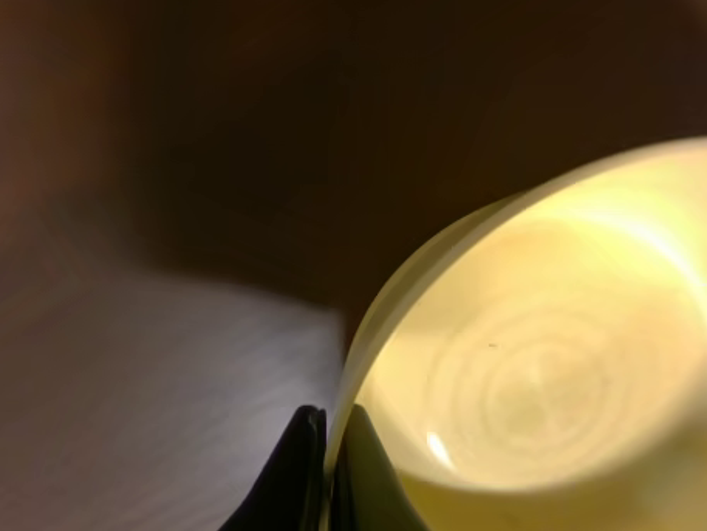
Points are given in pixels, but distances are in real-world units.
[INFO] the spot at (76, 514) / the spot at (243, 353) distance: 0.069 m
[INFO] the spot at (407, 472) range from camera: 0.128 m
[INFO] the spot at (597, 293) camera range: 0.122 m
[INFO] the spot at (161, 344) z-depth: 0.122 m
[INFO] the spot at (249, 468) z distance from camera: 0.133 m
